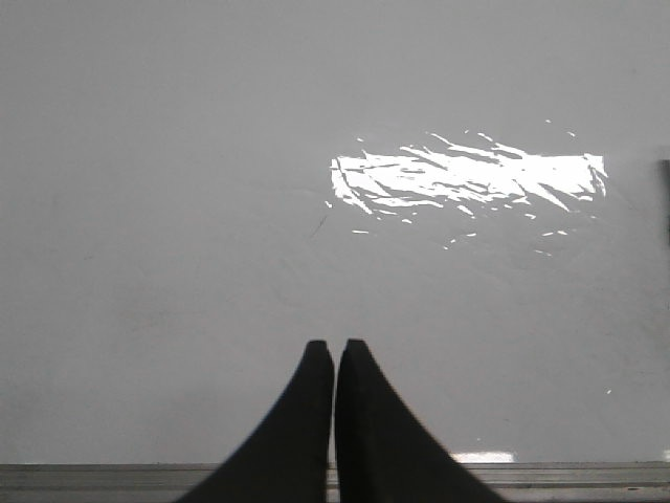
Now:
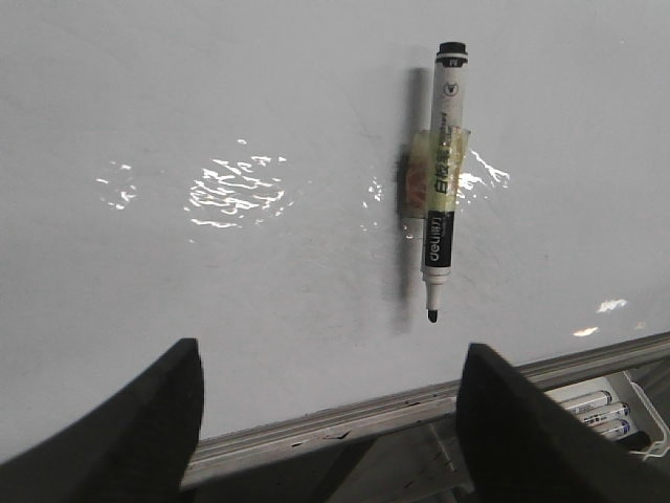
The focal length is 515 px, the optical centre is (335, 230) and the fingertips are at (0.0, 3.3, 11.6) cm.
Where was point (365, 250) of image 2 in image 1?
[659, 303]
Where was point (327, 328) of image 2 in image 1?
[638, 373]
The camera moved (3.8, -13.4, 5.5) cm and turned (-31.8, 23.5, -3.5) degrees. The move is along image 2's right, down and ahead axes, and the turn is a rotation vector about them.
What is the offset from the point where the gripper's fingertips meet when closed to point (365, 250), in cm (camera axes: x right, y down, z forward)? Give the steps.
In image 1: (659, 303)
Lens distortion: small
With the camera's turn undone = (659, 303) rotated by (31.8, -23.5, 3.5) degrees = (426, 24)
Shift in y = 24 - 250 = -226 px
Pixels from centre = 24 - 230 = -206 px
Depth = (focal length · move down - pixels from centre · move ahead) / shift = (515 · (-13.4) - (-206) · 5.5) / (-226) = (-6901 - (-1133)) / (-226) = -5768 / (-226) = 25.5 cm
Right of the camera = (x - centre x) · depth / focal length = (365 - 335) · 25.5 / 515 = 1.5 cm
Down from the camera = (y - centre y) · depth / focal length = (250 - 230) · 25.5 / 515 = 1.0 cm
Offset = (right, down, depth) - fingertips = (1.5, 1.0, 25.5) - (0.0, 3.3, 11.6) = (1.5, -2.3, 13.9) cm
If I closed now, would that point be between the fingertips? no
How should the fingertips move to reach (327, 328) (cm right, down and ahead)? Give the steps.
In image 1: (638, 373)
Lens distortion: small
With the camera's turn undone = (638, 373) rotated by (31.8, -23.5, 3.5) degrees = (394, 86)
Shift in y = 86 - 328 = -242 px
Pixels from centre = 86 - 230 = -144 px
Depth = (focal length · move down - pixels from centre · move ahead) / shift = (515 · (-13.4) - (-144) · 5.5) / (-242) = (-6901 - (-792)) / (-242) = -6109 / (-242) = 25.2 cm
Right of the camera = (x - centre x) · depth / focal length = (327 - 335) · 25.2 / 515 = -0.4 cm
Down from the camera = (y - centre y) · depth / focal length = (328 - 230) · 25.2 / 515 = 4.8 cm
Offset = (right, down, depth) - fingertips = (-0.4, 4.8, 25.2) - (0.0, 3.3, 11.6) = (-0.4, 1.5, 13.6) cm
If I closed now, would that point be between the fingertips? no
